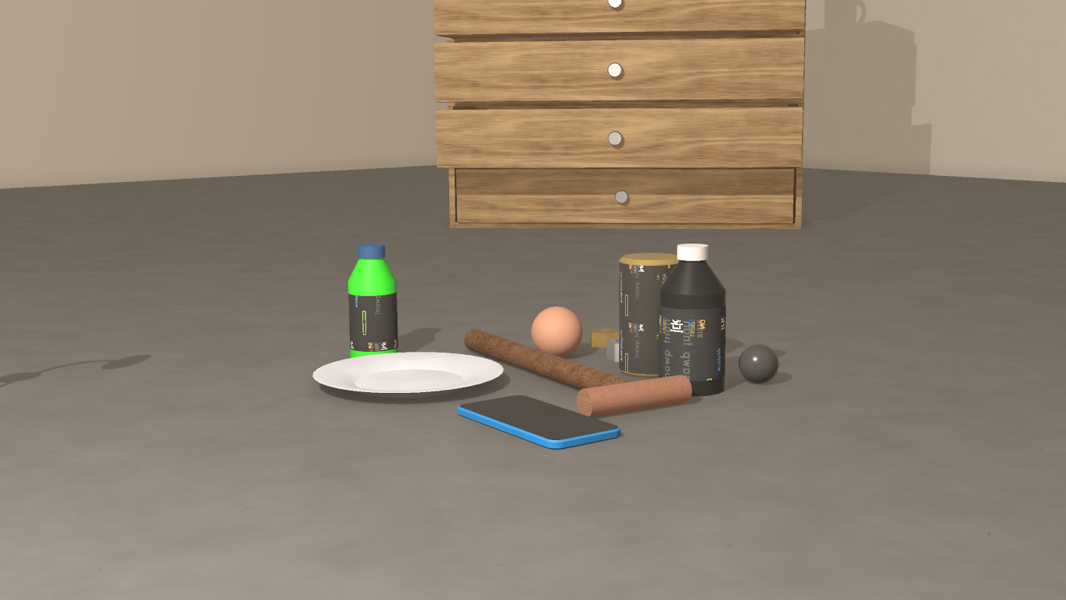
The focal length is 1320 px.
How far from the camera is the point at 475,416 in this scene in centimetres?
117.8

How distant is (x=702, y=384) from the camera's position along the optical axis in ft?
4.15

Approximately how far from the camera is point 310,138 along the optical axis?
464.5cm

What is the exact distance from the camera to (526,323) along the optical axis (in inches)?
65.57

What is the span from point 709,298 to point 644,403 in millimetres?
127

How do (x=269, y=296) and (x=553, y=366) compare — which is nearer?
(x=553, y=366)

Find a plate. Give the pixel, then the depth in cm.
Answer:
[408,374], 135.9 cm

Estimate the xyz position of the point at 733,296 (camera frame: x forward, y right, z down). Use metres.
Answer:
(1.856, 0.283, -0.005)

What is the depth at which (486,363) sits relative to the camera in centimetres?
136.5

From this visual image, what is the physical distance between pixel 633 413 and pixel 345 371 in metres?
0.32

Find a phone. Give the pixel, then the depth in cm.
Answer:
(539, 422), 114.4 cm

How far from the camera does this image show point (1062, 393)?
4.149 feet

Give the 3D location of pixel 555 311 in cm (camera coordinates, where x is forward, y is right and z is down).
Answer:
(143.2, 2.4, 1.3)

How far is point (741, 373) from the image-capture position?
51.82 inches

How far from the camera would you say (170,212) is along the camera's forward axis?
3210 mm

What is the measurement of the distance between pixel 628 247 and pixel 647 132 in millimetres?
232

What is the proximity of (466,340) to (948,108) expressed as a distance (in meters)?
3.04

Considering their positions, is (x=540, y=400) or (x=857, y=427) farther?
(x=540, y=400)
